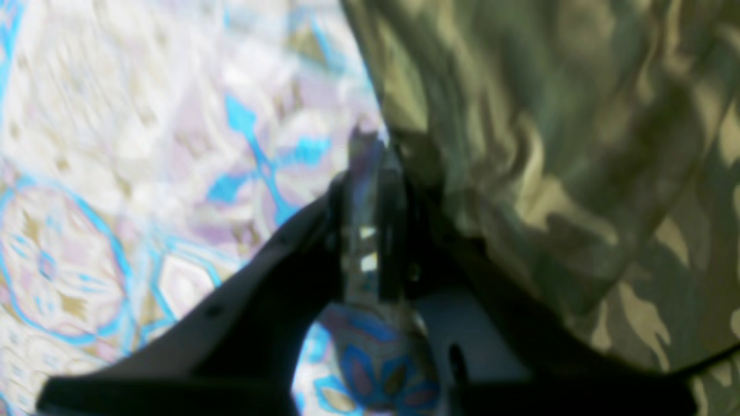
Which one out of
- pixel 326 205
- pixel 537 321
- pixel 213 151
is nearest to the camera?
pixel 537 321

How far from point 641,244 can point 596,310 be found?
0.031 metres

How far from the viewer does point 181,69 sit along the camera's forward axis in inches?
4.92

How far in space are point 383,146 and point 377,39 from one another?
3.8cm

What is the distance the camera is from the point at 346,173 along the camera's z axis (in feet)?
0.393

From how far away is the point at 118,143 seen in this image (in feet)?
0.443

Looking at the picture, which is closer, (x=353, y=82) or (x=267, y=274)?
(x=267, y=274)

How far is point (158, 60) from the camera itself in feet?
0.411

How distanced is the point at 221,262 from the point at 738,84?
208mm

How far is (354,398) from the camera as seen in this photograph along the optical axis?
15.2 cm

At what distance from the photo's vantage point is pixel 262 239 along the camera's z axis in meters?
0.139

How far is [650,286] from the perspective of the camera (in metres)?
0.123

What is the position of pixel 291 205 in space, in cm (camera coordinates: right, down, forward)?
(-3.6, -0.2, 13.4)

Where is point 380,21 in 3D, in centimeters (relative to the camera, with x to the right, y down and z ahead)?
(0.2, -6.8, 11.2)

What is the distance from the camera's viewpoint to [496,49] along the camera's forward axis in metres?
0.110

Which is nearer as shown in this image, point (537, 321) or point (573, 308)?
point (537, 321)

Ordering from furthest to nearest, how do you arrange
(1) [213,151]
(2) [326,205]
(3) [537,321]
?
(1) [213,151], (2) [326,205], (3) [537,321]

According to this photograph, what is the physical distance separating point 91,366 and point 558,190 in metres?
0.244

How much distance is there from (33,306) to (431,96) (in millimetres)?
223

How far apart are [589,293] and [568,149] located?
5.9 centimetres

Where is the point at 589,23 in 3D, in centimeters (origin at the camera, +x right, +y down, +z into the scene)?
(7.1, -6.3, 10.4)

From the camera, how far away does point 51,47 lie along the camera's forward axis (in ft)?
0.424
